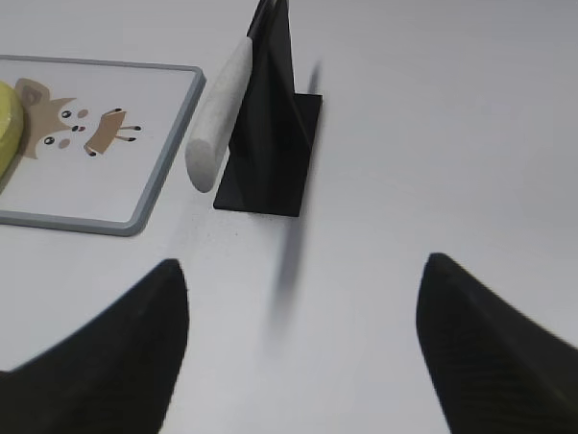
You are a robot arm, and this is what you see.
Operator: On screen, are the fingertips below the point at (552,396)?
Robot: No.
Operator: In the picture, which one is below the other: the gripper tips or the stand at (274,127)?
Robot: In the picture, the gripper tips are below the stand at (274,127).
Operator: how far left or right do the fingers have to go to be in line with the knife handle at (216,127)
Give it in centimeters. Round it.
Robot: Roughly 5 centimeters left for the knife handle at (216,127).
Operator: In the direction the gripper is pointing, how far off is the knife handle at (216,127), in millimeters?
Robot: 175 millimeters or so.
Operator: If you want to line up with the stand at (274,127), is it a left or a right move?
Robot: The answer is left.
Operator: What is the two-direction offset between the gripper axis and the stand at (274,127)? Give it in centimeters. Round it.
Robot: The in-plane displacement from the gripper axis to the stand at (274,127) amounts to 2 centimeters left and 4 centimeters down.
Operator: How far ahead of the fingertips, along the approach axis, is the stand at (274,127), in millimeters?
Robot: 305 millimeters ahead.
